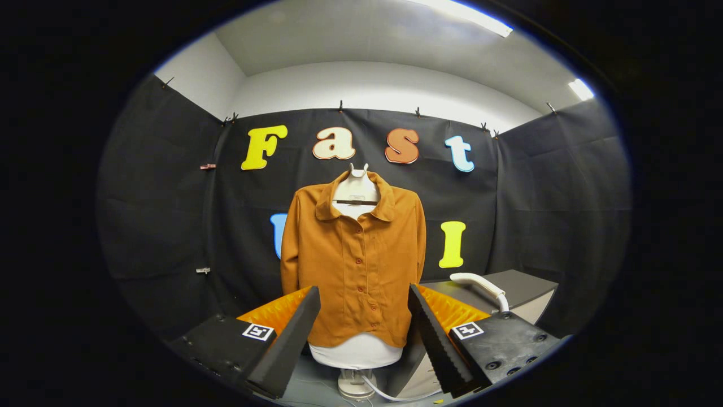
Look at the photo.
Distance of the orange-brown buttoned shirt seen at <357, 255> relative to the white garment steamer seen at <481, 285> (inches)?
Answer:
16.7 in.
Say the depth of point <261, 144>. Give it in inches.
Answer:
35.2 in.
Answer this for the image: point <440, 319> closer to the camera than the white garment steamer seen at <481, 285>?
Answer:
Yes.
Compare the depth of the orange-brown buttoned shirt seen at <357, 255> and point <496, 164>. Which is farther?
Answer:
Point <496, 164>.
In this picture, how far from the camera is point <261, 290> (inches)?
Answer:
32.5 in.
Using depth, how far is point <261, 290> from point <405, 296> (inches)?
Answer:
32.0 in.
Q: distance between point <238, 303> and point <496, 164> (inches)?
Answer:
80.8 in.
